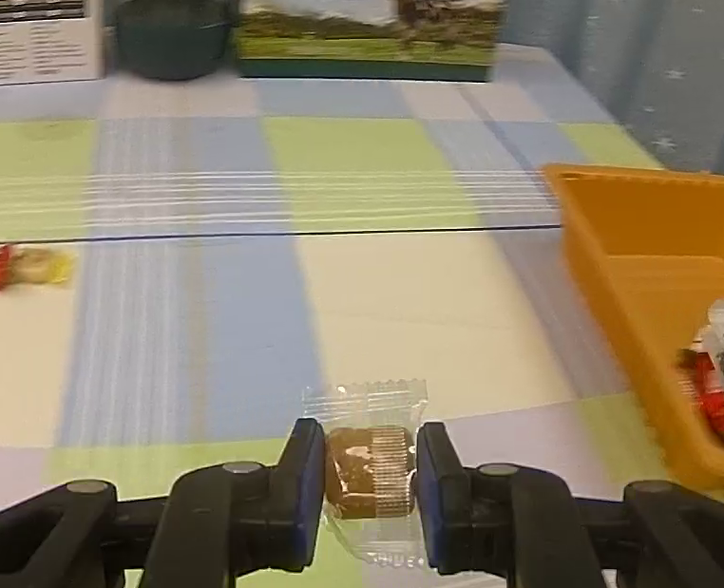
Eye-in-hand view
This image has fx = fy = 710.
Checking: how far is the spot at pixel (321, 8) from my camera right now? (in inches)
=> 25.9
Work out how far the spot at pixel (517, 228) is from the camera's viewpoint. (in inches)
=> 21.3
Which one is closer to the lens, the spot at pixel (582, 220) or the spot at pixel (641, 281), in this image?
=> spot at pixel (582, 220)
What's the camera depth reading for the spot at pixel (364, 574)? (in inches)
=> 12.2
